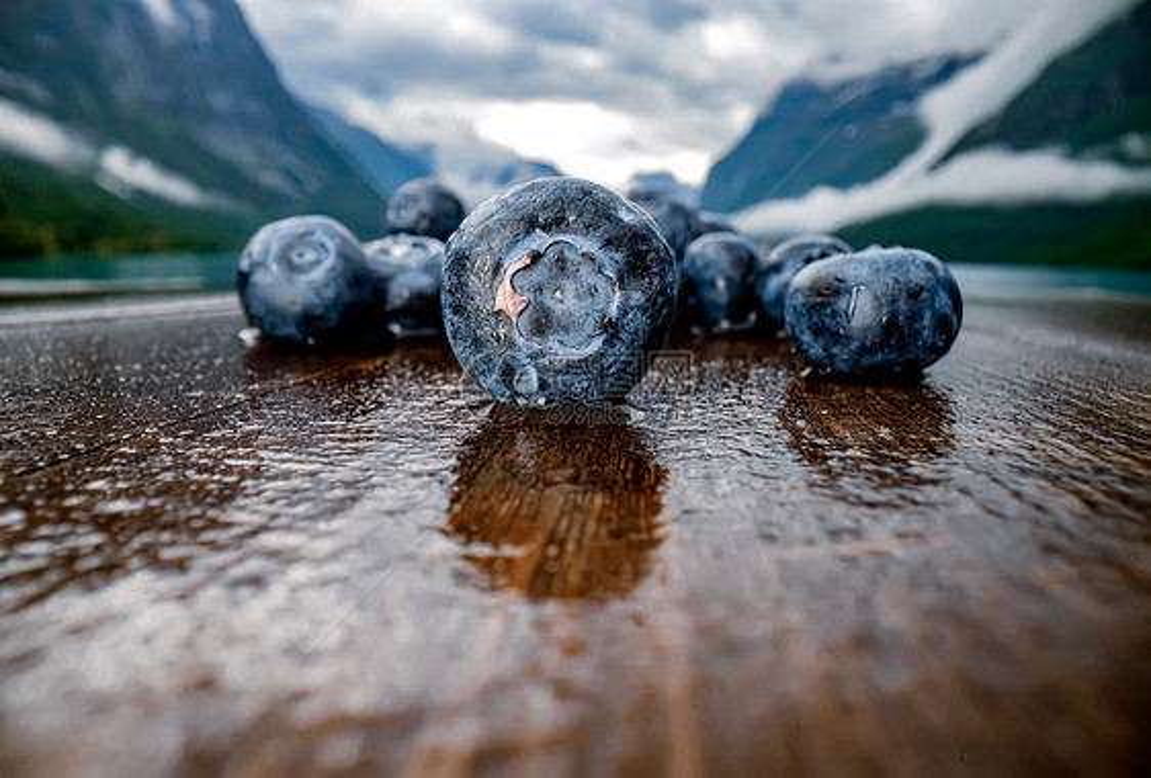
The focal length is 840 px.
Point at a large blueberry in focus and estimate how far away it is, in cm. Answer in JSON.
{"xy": [558, 293], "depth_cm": 5.7}
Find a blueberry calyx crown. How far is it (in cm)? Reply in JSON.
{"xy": [558, 295], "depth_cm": 5.7}
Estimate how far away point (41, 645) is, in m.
0.030
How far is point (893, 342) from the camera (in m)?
0.073
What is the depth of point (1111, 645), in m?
0.030
